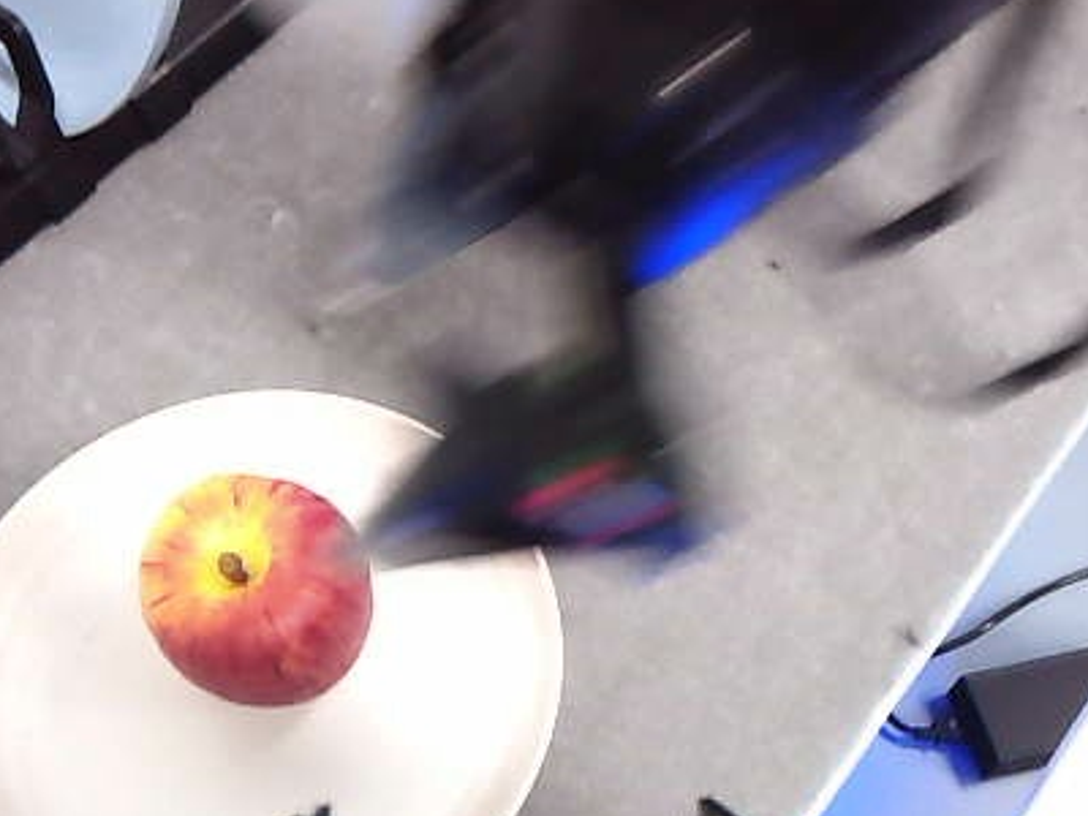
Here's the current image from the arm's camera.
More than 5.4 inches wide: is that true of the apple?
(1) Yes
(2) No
(2) No

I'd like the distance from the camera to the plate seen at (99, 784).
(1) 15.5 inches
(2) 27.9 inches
(1) 15.5 inches

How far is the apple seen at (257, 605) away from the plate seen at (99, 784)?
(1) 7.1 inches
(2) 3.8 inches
(2) 3.8 inches

